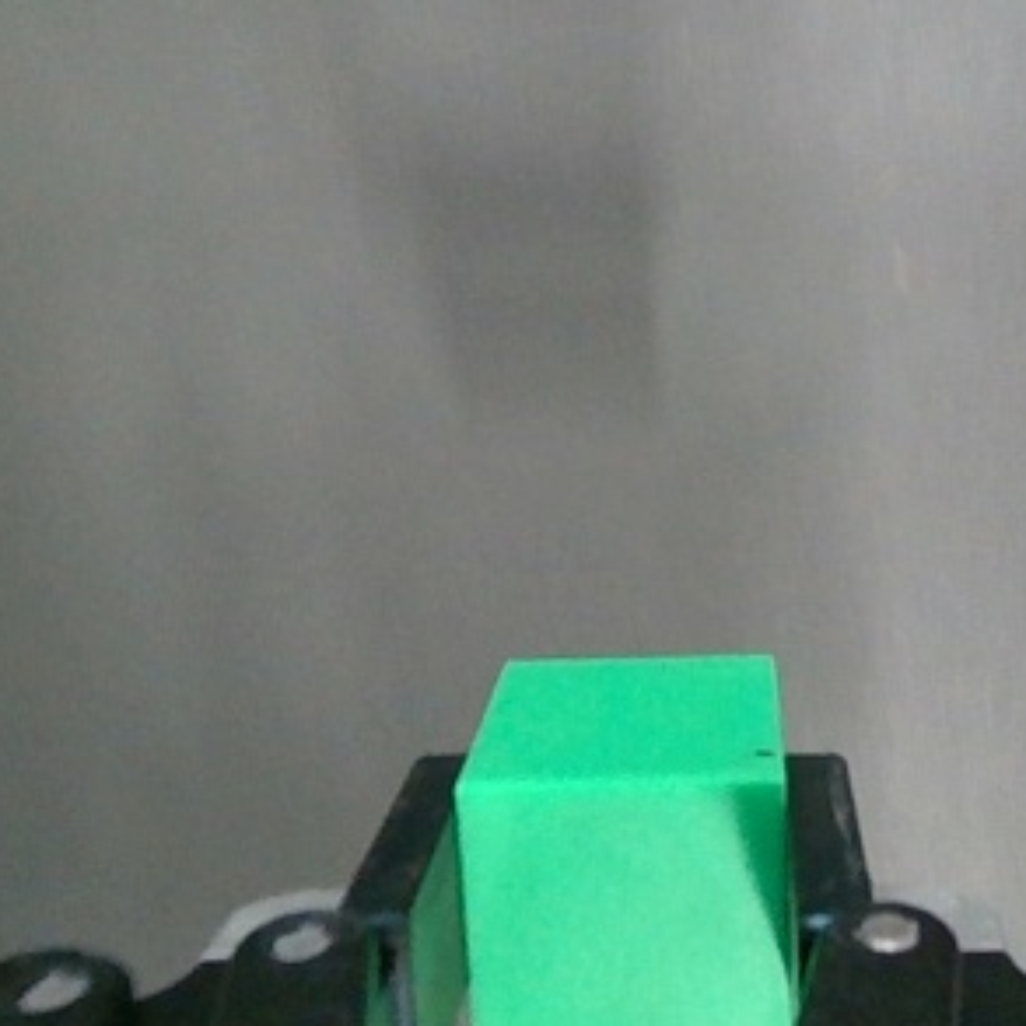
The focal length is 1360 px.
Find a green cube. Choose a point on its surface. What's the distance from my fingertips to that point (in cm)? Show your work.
Where the fingertips would meet: pixel (633, 892), depth ≈ 16.4 cm
Green cube: pixel (625, 880), depth ≈ 13.7 cm
Forward = object depth - fingertip depth = 13.7 - 16.4 = -2.7 cm
Right of the fingertips ≈ 0.1 cm
Down from the fingertips ≈ -1.1 cm
Total distance = √(forward² + right² + down²) = √((-2.7)² + 0.1² + (-1.1)²) = 2.9 cm
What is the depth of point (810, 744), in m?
0.263
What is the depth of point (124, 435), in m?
0.251
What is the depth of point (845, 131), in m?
0.237
